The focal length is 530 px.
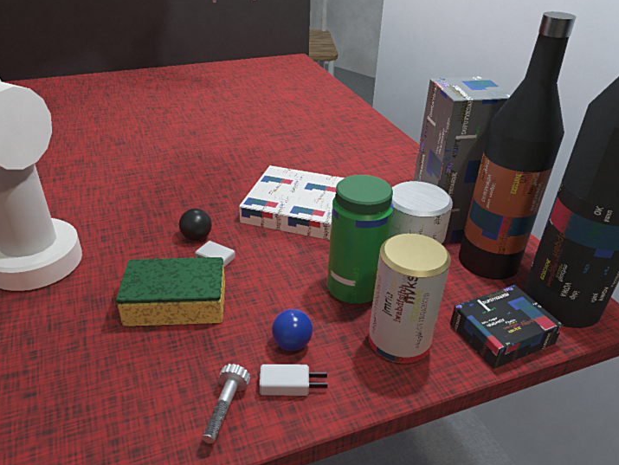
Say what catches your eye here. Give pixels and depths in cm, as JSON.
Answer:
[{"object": "bottle", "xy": [518, 160], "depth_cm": 57.3}, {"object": "box", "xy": [456, 140], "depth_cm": 63.1}, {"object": "bolt", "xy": [232, 384], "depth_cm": 49.4}, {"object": "jar", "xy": [357, 236], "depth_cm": 55.8}]

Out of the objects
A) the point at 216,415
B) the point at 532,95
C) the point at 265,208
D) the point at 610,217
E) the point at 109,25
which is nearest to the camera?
the point at 216,415

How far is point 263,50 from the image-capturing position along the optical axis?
1.356 metres

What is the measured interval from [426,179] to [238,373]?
35.7cm

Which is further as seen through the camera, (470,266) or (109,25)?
(109,25)

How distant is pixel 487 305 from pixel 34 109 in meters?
0.521

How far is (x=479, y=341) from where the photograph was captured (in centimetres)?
55.5

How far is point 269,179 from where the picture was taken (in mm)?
797

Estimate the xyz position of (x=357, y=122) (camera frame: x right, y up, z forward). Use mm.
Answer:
(93, 214, 1047)

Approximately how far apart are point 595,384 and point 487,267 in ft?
1.698

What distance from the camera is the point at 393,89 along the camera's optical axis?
57.70 inches

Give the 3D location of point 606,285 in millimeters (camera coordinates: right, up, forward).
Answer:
(312, -56, 564)

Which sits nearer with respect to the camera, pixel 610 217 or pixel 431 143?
pixel 610 217

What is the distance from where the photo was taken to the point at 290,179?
0.799 m

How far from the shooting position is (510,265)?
65.3 centimetres

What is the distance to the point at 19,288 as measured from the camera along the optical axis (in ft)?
2.006

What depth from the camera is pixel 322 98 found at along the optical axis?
3.761ft

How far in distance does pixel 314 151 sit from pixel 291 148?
0.042 metres
